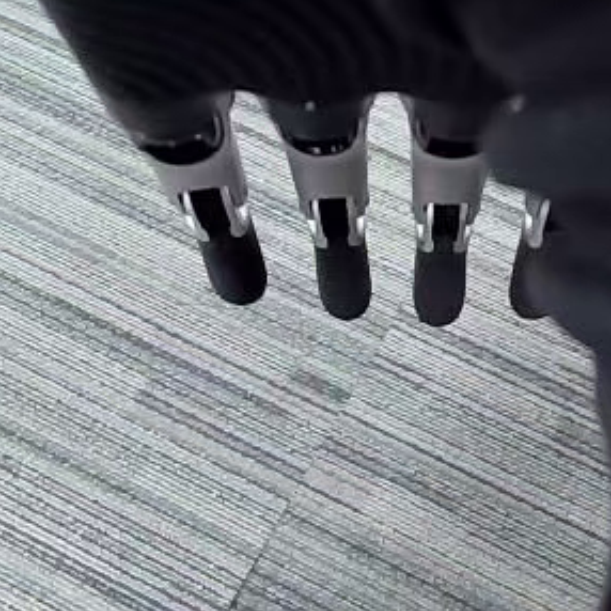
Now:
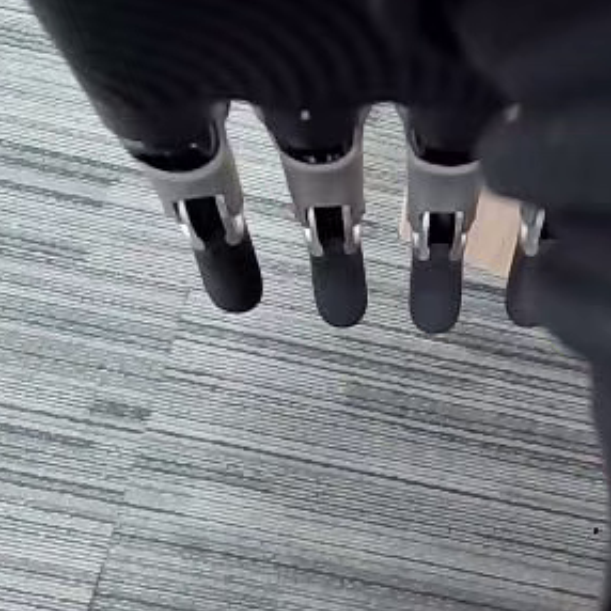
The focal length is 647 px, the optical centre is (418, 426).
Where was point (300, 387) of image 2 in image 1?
[508, 409]
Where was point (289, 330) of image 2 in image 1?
[509, 346]
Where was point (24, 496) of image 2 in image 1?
[206, 449]
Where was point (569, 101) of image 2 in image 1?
on the gripper
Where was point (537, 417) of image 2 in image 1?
out of view
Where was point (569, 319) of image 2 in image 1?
on the gripper
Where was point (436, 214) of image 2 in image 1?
on the gripper
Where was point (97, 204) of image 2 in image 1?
hidden
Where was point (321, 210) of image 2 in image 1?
on the gripper
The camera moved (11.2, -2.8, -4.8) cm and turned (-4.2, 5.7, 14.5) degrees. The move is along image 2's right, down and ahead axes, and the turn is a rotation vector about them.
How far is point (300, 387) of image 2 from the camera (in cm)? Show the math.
Same point in image 1: (508, 409)
Lens distortion: small
Without the rotation = (508, 409) rotated by (4.2, -5.7, -14.5) degrees = (431, 348)
Parallax in x = 431 - 300 = 131 px
Pixels from centre = 431 - 418 = 13 px
Depth = (focal length * move right - pixels from centre * move ahead) / parallax = (647 * 11.2 - 13 * (-4.8)) / 131 = (7246.4 - (-62.4)) / 131 = 7308.8 / 131 = 55.8 cm
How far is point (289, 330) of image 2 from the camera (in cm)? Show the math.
Same point in image 1: (509, 346)
Lens distortion: small
Without the rotation = (509, 346) rotated by (4.2, -5.7, -14.5) degrees = (416, 286)
Parallax in x = 416 - 289 = 127 px
Pixels from centre = 416 - 418 = -2 px
Depth = (focal length * move right - pixels from centre * move ahead) / parallax = (647 * 11.2 - (-2) * (-4.8)) / 127 = (7246.4 - 9.6) / 127 = 7236.8 / 127 = 57.0 cm
